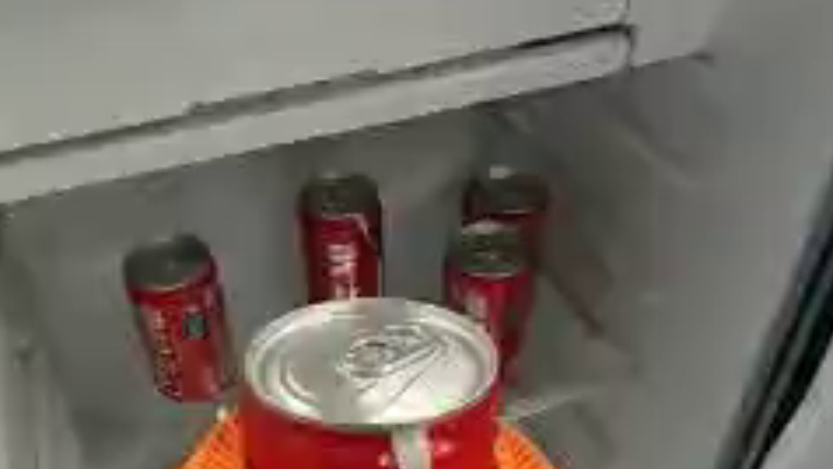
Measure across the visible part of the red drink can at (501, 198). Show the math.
True size ≈ 5.8 cm
Edges: (473, 180), (544, 225)
Size in pixels = √((544 - 473)² + (225 - 180)²) = 84 px
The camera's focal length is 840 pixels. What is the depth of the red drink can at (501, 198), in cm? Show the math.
Depth = focal length · true size / size in pixels = 840 · 5.8 / 84 = 58.0 cm
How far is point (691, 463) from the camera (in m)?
0.531
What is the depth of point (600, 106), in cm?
51.4
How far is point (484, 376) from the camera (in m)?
0.168
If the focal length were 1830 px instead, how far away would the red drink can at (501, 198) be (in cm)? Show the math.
Depth = focal length · true size / size in pixels = 1830 · 5.8 / 84 = 126.4 cm
